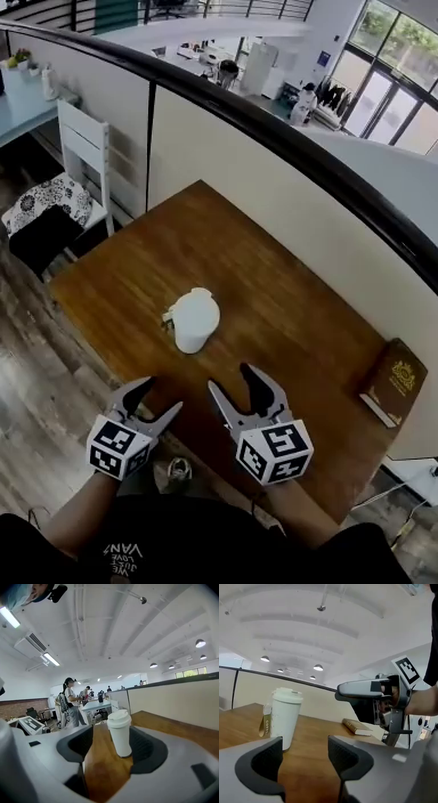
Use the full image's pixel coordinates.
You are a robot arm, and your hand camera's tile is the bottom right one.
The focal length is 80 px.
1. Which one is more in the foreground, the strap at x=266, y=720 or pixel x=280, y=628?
The strap at x=266, y=720.
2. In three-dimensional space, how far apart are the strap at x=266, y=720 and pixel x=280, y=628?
442.8 cm.
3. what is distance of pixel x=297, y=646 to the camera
394.9 cm.
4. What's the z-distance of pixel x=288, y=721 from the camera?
17.9 cm.
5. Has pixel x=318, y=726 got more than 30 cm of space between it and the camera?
Yes.
